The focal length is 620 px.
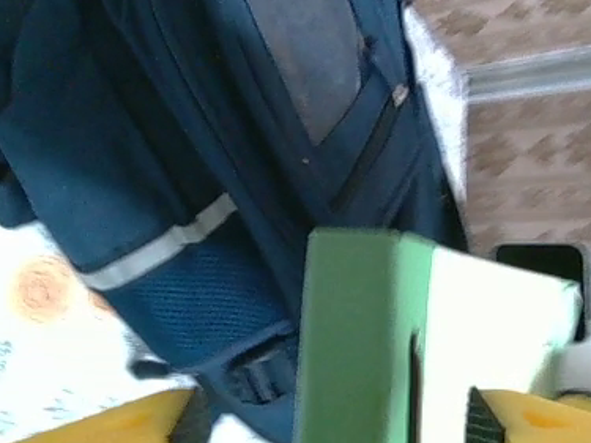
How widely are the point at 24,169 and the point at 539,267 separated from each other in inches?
8.54

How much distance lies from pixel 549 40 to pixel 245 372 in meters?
0.699

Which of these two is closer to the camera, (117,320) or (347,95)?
(347,95)

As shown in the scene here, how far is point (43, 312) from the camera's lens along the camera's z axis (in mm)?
311

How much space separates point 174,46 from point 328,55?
8.6 centimetres

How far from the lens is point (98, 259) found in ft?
0.941

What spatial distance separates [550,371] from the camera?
0.680 ft

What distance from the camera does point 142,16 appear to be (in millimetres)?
225

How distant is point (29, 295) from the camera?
0.305 meters

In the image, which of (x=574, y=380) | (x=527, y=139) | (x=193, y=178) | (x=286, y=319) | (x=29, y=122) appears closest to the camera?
(x=574, y=380)

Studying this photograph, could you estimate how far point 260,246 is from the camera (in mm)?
293

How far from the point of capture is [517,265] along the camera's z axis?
0.252 metres

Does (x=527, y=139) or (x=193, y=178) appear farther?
(x=527, y=139)

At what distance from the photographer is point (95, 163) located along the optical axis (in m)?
0.267

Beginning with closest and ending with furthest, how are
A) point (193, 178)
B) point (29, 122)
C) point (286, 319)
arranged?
point (29, 122) < point (193, 178) < point (286, 319)

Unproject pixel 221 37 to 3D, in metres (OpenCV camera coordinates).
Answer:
(-0.028, -0.071, 0.235)

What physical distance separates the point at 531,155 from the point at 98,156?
0.747 meters

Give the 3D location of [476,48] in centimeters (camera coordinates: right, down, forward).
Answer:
(26.1, -24.9, 86.0)

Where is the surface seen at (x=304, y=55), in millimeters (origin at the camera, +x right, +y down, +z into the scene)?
(4, -75, 275)

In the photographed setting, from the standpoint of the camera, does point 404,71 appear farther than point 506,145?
No

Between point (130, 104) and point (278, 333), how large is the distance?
0.147 m

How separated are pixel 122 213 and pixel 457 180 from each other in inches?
24.96

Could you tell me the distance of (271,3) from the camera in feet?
0.834
